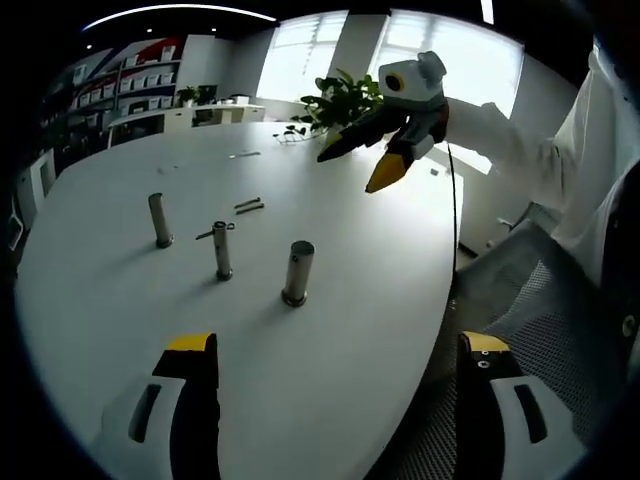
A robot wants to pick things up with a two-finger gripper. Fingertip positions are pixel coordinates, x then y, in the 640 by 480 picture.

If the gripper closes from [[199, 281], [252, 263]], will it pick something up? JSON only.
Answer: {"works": false, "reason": "misses"}

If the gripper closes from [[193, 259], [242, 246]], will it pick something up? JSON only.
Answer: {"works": true}

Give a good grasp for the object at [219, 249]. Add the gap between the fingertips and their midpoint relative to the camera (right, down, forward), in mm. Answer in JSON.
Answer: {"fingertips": [[189, 259], [245, 244]], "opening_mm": 59, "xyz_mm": [-108, 7, 179]}

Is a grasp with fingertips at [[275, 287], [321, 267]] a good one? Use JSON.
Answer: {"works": true}

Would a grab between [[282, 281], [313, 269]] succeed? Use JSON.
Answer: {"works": true}

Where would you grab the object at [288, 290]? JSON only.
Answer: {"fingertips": [[275, 269], [320, 279]]}

